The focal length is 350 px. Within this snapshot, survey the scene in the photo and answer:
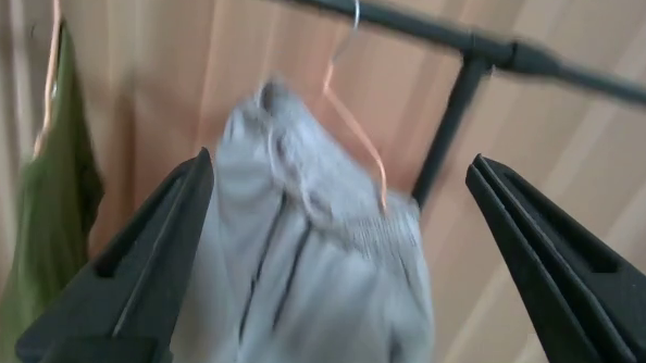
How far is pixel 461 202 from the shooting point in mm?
764

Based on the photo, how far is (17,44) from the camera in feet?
1.682

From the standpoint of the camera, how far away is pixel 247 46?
1.791 ft

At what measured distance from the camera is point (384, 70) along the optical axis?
1.928 ft

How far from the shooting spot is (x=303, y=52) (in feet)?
1.841

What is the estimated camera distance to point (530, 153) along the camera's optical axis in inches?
28.60

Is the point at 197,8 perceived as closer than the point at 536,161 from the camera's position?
Yes

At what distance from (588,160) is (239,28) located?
0.749m

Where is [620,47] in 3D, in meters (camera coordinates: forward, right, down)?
(0.623, 0.516, -0.233)

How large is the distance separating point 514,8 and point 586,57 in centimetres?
17.9

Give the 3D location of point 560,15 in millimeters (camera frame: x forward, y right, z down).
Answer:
(576, 382, -267)

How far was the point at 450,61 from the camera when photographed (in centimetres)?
59.2

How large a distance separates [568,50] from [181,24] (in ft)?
2.077

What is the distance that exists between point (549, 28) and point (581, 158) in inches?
12.36

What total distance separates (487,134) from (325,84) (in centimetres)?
33.1

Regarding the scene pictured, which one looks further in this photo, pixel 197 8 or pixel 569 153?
pixel 569 153

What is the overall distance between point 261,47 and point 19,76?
0.381 metres

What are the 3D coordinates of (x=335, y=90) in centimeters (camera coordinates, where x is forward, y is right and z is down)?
(59.9, 2.0, -15.2)

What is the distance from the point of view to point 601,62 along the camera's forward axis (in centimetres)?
63.1

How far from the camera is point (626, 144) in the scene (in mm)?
750
